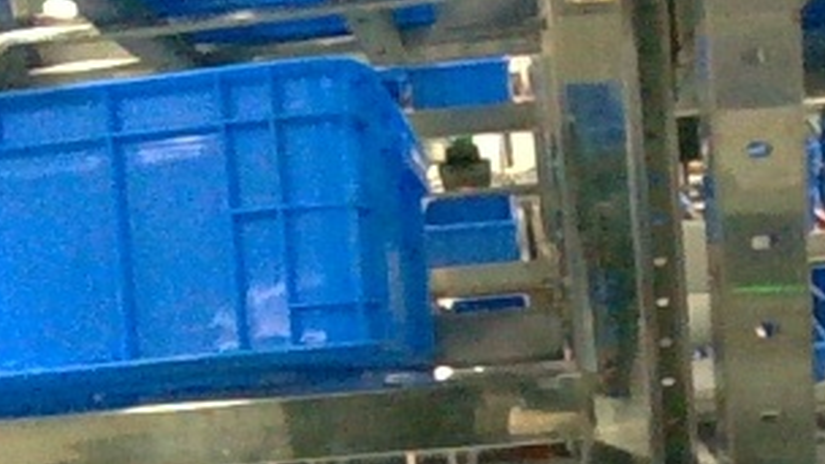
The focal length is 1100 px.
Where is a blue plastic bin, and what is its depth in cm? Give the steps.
Position in the image: (191, 229)
Edge pixels: (29, 94), (60, 394)
Size in pixels = √((60 - 29)² + (394 - 94)²) = 302 px
Physical size ≈ 17.2 cm
Distance from the camera = focal length × physical size / size in pixels = 1100 × 17.2 / 302 = 62.6 cm
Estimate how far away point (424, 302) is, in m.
0.724
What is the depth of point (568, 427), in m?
0.627
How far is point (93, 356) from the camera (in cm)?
61.3
